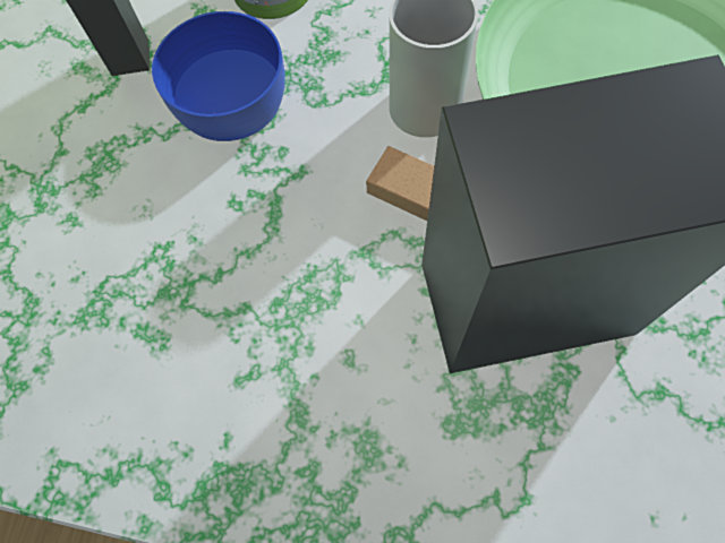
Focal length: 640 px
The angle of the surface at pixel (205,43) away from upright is 10 deg.
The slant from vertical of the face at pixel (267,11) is 0 deg.
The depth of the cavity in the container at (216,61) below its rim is 3.4 centimetres.
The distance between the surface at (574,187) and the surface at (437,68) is 17.9 centimetres.
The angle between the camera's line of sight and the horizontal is 68 deg.
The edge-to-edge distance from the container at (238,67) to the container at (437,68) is 7.6 centimetres.
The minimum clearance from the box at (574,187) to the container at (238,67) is 15.6 centimetres.
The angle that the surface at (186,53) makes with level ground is 80 deg.
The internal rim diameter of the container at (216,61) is 9.0 centimetres.
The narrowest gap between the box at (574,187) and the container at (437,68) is 9.8 centimetres.
